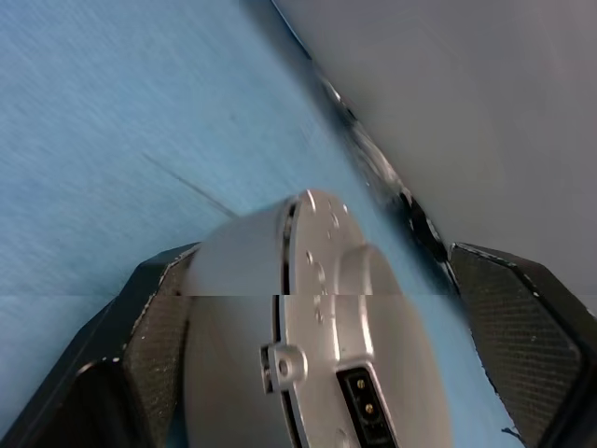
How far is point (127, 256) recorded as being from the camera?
103mm

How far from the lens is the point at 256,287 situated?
3.01 inches

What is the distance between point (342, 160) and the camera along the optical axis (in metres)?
0.36

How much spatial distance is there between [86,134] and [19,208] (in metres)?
0.04

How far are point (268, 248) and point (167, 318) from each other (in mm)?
25

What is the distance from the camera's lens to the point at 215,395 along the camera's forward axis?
7.3 cm

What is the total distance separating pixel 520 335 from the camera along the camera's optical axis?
0.07m

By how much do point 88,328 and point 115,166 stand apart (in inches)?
2.57

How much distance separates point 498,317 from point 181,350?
0.231ft

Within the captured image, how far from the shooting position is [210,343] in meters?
0.08

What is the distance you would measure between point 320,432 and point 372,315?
31mm

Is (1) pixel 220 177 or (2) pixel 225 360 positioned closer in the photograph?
(2) pixel 225 360

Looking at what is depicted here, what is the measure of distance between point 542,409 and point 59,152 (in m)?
0.13

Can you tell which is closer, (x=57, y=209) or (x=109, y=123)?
(x=57, y=209)

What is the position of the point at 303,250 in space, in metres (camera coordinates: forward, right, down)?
(0.084, 0.001, 0.006)

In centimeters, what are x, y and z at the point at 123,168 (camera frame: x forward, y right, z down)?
(11.8, -5.6, -1.9)

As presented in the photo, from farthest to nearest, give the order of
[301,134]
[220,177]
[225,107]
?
[301,134], [225,107], [220,177]

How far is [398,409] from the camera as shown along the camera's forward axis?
8.1 centimetres

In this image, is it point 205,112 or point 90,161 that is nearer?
point 90,161

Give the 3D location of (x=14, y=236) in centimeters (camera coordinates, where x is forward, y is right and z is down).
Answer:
(8.2, -6.4, 0.2)

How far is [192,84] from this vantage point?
18.5cm

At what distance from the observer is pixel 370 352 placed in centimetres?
8.3

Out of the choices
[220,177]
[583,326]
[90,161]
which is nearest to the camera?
[583,326]
